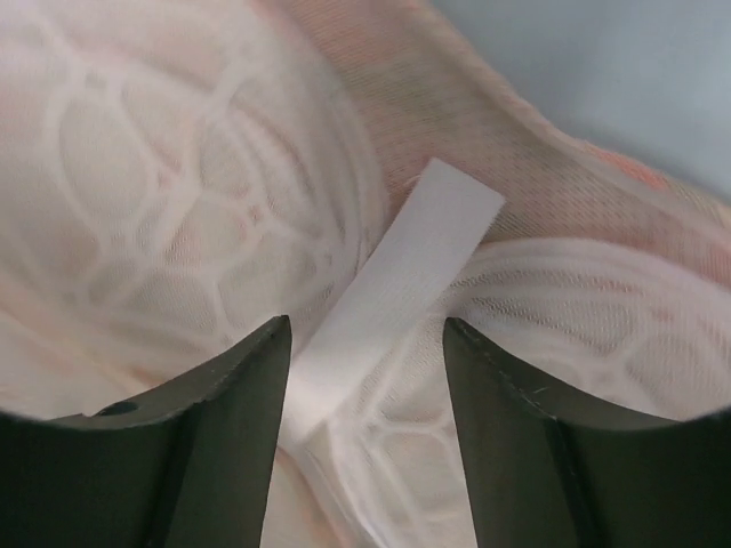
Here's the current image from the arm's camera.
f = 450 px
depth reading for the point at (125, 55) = 13.4 cm
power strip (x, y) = not found
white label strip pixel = (394, 274)
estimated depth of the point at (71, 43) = 13.8 cm
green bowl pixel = not in view
